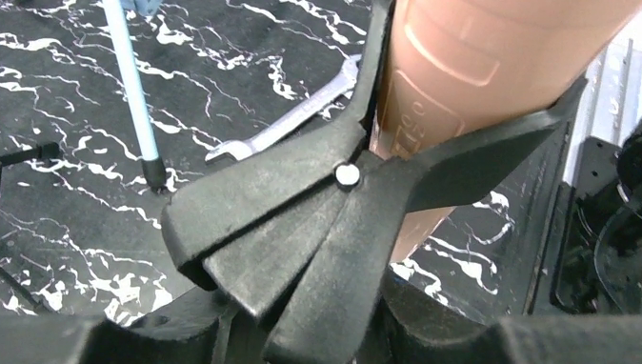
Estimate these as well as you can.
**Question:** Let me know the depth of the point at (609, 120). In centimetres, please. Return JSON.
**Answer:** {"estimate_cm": 46.0}

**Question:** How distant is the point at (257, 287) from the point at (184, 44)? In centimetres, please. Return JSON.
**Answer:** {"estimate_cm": 45.3}

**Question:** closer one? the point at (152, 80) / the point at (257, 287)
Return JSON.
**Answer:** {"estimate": "point at (257, 287)"}

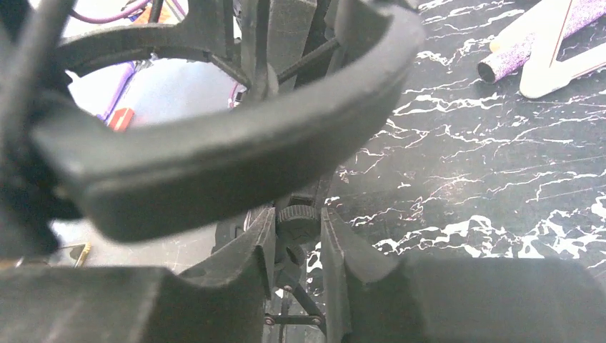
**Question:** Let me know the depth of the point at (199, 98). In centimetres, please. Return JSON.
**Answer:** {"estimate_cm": 71.8}

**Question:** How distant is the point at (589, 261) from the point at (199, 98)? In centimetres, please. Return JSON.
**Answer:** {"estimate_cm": 71.7}

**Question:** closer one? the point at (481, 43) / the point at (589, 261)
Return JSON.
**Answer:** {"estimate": "point at (589, 261)"}

